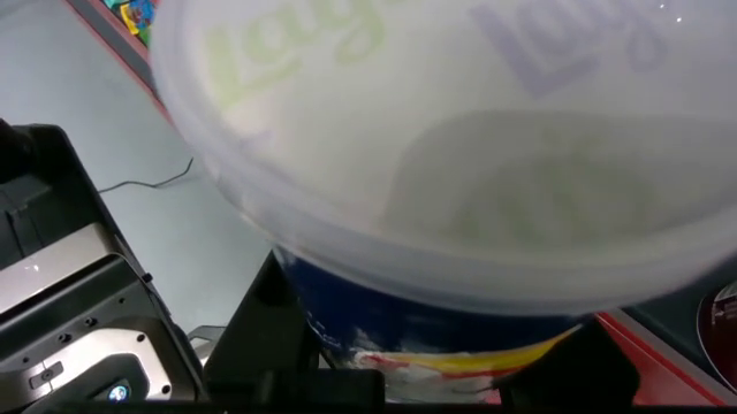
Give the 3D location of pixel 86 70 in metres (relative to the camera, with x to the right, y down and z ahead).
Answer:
(-1.230, -0.602, 1.648)

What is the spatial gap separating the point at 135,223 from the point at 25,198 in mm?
1006

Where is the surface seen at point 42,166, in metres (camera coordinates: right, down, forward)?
(-0.384, -0.049, 0.444)

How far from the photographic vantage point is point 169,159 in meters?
1.409

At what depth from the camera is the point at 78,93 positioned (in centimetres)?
160.0

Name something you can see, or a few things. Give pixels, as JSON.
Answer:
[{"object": "thin dark cable", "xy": [153, 185]}]

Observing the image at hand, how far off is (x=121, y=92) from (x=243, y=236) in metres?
0.907

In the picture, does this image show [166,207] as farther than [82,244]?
Yes

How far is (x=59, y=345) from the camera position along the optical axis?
371 mm

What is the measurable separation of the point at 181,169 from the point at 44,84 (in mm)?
874

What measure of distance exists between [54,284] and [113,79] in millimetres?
1577

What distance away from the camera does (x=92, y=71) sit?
1641 mm

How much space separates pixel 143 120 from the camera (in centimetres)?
149.9

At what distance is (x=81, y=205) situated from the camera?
425mm

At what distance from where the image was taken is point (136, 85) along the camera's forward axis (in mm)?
1578

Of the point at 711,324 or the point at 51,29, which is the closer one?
the point at 711,324

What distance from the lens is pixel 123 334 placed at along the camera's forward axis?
375mm

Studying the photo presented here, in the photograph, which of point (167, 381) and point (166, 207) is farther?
point (166, 207)
